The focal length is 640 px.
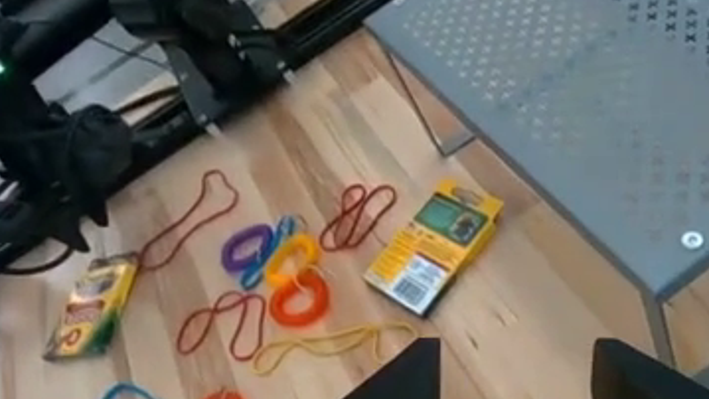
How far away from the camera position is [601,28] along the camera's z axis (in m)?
0.379

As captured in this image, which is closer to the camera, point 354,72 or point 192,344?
point 192,344

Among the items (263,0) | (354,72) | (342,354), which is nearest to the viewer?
(342,354)

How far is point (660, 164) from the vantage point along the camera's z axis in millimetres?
299

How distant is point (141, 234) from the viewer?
72.6cm

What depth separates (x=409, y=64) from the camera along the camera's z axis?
44.0 centimetres

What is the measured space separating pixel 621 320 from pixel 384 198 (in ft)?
0.823

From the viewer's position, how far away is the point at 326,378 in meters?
0.503

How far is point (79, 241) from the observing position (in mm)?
673

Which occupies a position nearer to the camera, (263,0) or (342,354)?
(342,354)

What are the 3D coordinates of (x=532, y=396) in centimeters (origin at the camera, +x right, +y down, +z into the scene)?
(12.0, 13.3, 41.5)

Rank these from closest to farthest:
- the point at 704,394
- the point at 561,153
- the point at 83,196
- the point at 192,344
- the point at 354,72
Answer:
the point at 704,394 < the point at 561,153 < the point at 192,344 < the point at 83,196 < the point at 354,72

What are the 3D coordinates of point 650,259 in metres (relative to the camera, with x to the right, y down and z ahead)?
(0.133, 0.027, 0.271)

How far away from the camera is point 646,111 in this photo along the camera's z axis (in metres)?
0.324

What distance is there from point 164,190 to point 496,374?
1.516ft

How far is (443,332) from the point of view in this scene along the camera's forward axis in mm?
479

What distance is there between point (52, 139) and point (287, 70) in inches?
10.74

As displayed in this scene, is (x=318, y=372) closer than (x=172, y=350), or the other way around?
(x=318, y=372)

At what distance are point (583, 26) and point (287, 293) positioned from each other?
33.2cm

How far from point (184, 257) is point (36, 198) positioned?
0.136m

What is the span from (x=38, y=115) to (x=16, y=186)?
0.241ft

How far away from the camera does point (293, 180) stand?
670 millimetres

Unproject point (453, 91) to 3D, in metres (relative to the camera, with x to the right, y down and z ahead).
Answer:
(0.063, -0.067, 0.402)
